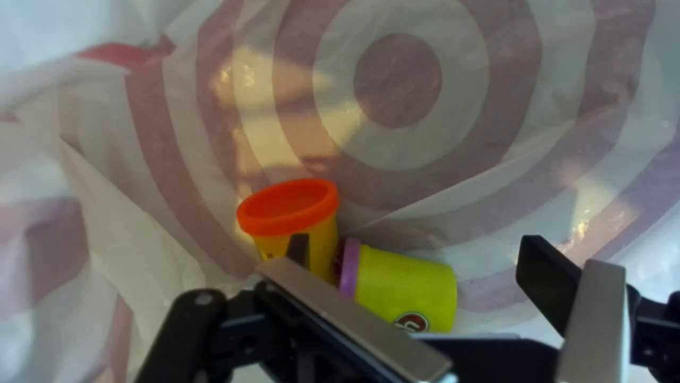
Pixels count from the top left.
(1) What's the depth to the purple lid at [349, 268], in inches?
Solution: Roughly 7.2 inches from the viewpoint.
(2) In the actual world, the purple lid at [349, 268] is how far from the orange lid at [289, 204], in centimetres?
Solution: Close to 4.6 centimetres.
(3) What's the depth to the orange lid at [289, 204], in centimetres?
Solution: 20.0 centimetres.
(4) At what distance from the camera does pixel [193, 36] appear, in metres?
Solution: Approximately 0.205 metres.
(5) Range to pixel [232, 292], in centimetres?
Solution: Maybe 24.6 centimetres.
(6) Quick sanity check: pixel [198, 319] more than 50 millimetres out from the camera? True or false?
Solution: True.
